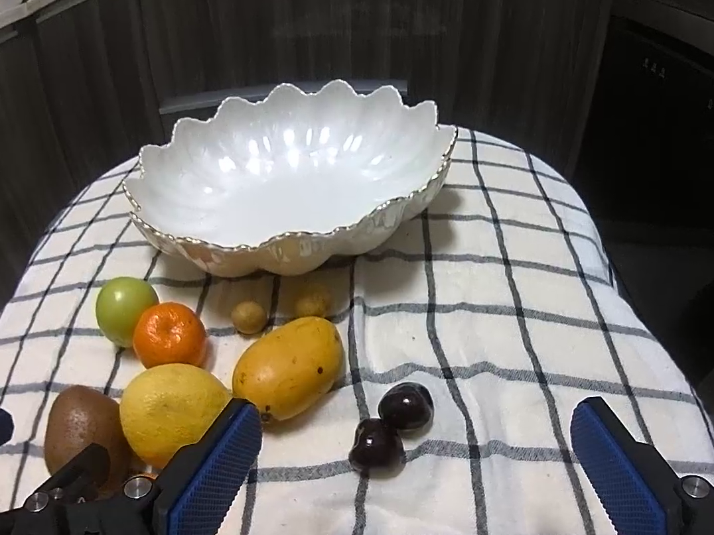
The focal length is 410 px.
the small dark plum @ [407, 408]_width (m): 0.028
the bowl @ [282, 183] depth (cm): 38.5
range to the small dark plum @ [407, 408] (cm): 20.3
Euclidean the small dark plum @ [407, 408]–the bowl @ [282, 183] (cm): 27.7
